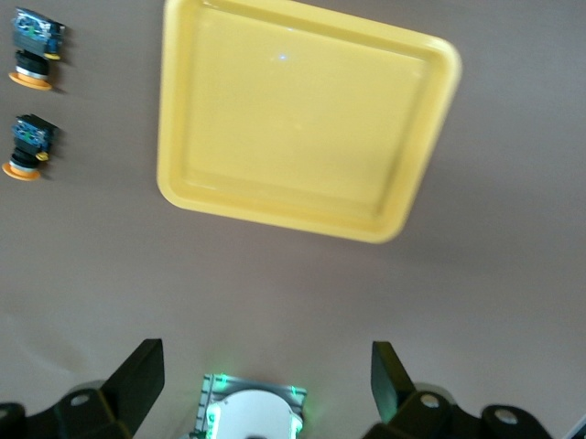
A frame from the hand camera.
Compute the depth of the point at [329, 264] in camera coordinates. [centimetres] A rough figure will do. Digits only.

55

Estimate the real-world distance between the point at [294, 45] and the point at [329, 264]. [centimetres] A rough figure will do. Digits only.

31

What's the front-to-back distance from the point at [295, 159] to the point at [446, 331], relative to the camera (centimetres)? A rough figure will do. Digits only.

13

